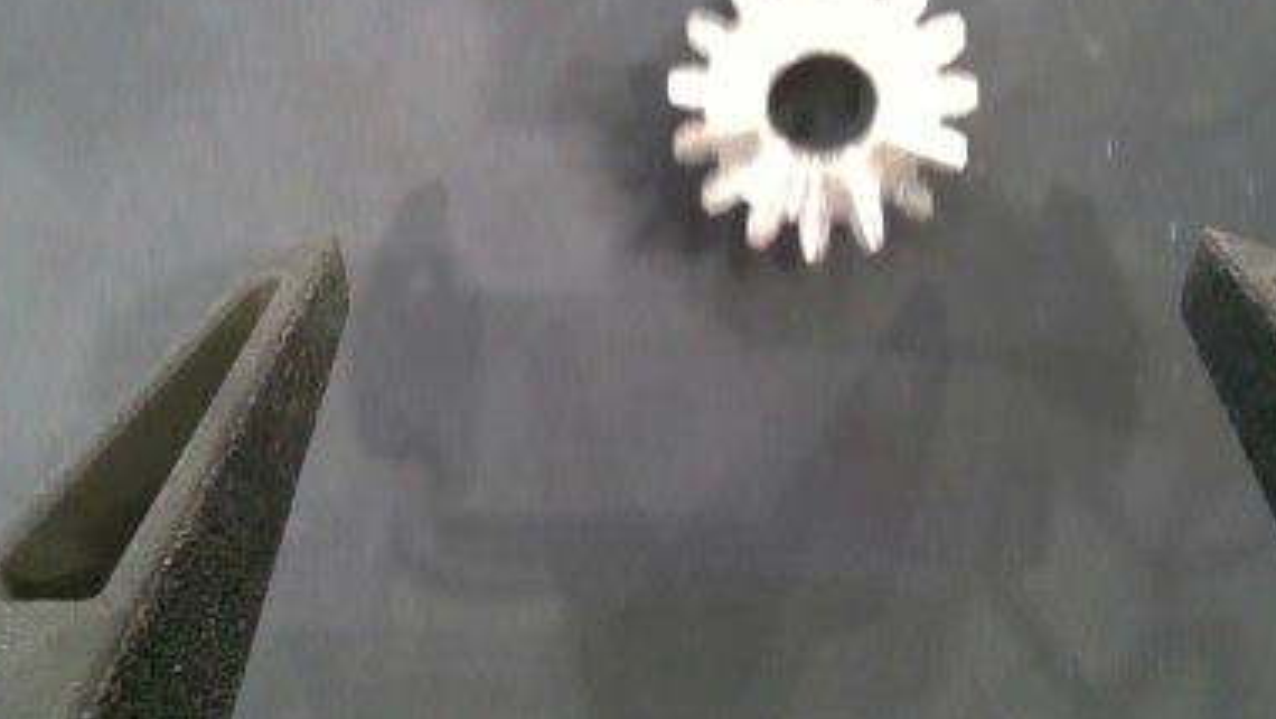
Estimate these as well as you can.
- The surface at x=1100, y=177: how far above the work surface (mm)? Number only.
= 0
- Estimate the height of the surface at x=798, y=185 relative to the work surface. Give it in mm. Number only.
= 23
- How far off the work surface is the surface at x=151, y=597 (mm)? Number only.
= 110
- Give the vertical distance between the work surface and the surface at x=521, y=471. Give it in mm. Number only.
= 0
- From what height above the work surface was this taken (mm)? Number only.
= 176
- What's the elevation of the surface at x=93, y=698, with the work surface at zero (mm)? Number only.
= 119
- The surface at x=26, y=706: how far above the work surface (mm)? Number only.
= 120
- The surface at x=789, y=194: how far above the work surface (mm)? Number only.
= 23
